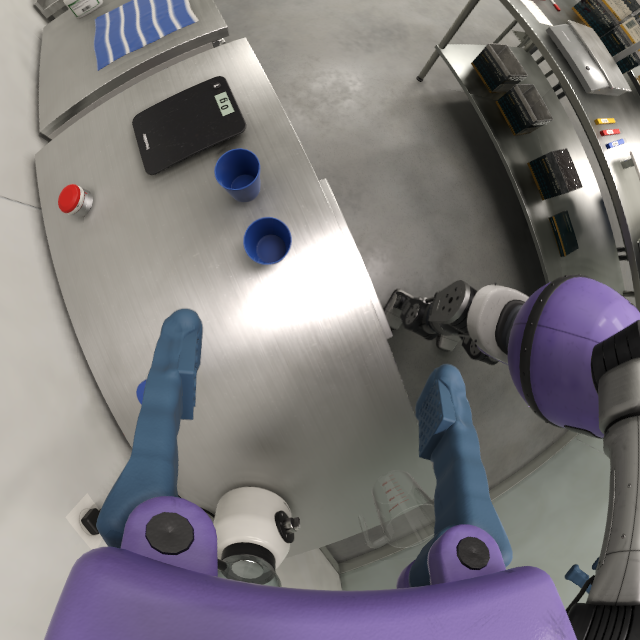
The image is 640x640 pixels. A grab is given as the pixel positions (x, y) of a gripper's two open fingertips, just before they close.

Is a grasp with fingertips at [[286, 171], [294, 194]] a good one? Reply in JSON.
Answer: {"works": false, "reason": "misses"}

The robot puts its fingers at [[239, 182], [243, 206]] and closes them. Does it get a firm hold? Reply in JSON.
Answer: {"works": true}

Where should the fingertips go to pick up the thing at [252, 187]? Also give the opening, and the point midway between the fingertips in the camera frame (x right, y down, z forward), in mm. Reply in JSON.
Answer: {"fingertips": [[222, 204], [268, 176]], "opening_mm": 88, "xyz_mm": [-122, -213, 470]}

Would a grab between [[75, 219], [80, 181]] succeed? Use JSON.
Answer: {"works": true}

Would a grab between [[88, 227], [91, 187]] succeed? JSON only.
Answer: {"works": false, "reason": "slips"}

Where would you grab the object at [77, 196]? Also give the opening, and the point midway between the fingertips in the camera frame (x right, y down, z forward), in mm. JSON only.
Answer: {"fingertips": [[68, 219], [83, 183]], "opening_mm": 81, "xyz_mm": [-504, -246, 468]}

